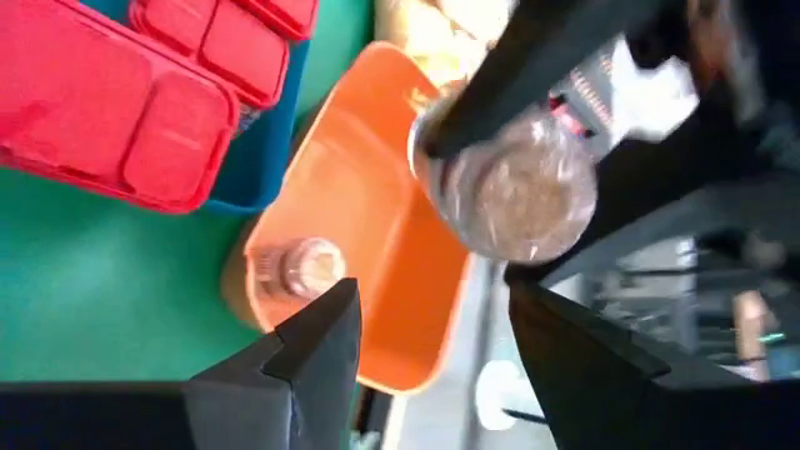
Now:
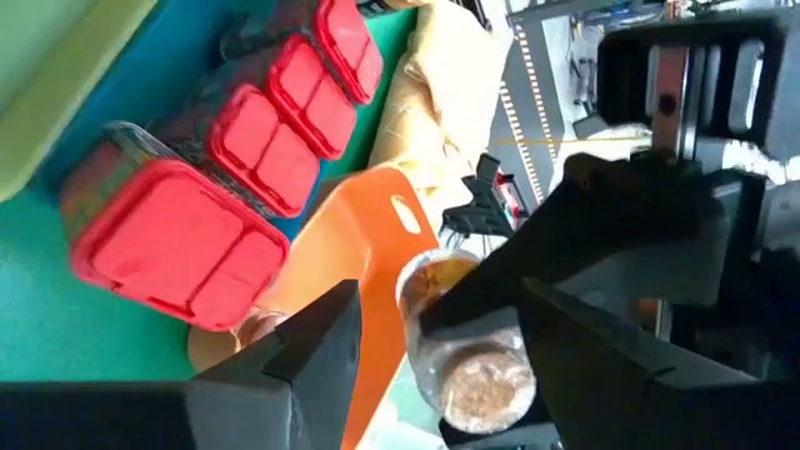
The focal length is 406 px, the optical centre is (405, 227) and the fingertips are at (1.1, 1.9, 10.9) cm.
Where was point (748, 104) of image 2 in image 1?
out of view
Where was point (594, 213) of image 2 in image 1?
out of view
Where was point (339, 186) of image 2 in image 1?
[333, 92]
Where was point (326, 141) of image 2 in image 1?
[286, 15]
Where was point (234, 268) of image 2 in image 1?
[168, 117]
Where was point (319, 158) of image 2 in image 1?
[284, 38]
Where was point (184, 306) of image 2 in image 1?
[114, 178]
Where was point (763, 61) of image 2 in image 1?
out of view
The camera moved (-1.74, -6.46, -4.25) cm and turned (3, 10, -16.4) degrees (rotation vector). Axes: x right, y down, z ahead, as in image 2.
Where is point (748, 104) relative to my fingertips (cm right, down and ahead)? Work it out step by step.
Match in image 1: out of view, so can't triangulate
Estimated depth ~ 9.9 cm
Right of the camera = (x - centre x) * depth / focal length = (748 - 405) * 9.9 / 406 = 8.4 cm
Down from the camera = (y - centre y) * depth / focal length = (104 - 227) * 9.9 / 406 = -3.0 cm
Offset = (right, down, depth) - fingertips = (8.4, -3.0, 9.9) - (1.1, 1.9, 10.9) = (7.3, -4.9, -1.0) cm
Between the fingers? no
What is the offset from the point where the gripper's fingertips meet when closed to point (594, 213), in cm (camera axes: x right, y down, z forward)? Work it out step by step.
Match in image 1: out of view, so can't triangulate
Estimated depth ~ 13.2 cm
Right of the camera = (x - centre x) * depth / focal length = (594 - 405) * 13.2 / 406 = 6.1 cm
Down from the camera = (y - centre y) * depth / focal length = (213 - 227) * 13.2 / 406 = -0.5 cm
Offset = (right, down, depth) - fingertips = (6.1, -0.5, 13.2) - (1.1, 1.9, 10.9) = (5.0, -2.4, 2.3) cm
Between the fingers? no
